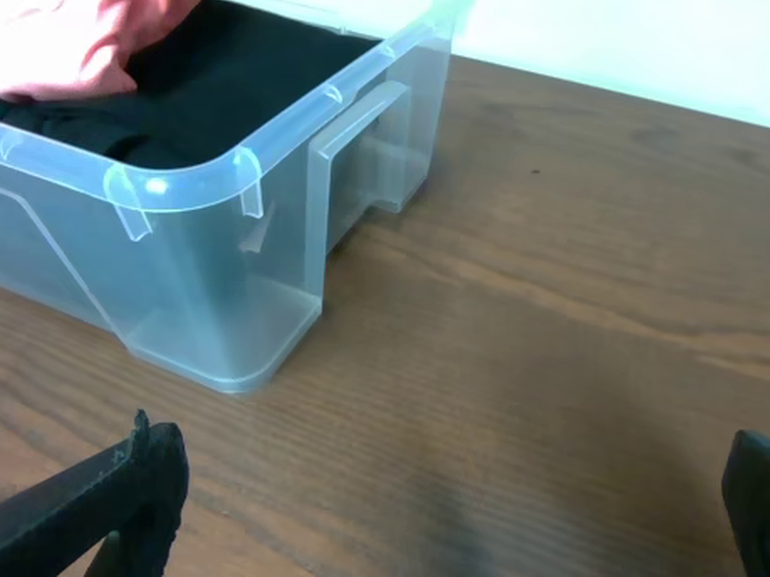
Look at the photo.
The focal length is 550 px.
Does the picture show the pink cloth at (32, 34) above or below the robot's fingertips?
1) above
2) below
1) above
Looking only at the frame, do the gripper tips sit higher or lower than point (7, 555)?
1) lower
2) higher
2) higher
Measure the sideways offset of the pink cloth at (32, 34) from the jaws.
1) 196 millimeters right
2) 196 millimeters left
2) 196 millimeters left
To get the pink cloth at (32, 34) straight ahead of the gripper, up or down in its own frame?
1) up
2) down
1) up
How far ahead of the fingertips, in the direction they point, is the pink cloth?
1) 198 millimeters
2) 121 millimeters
1) 198 millimeters
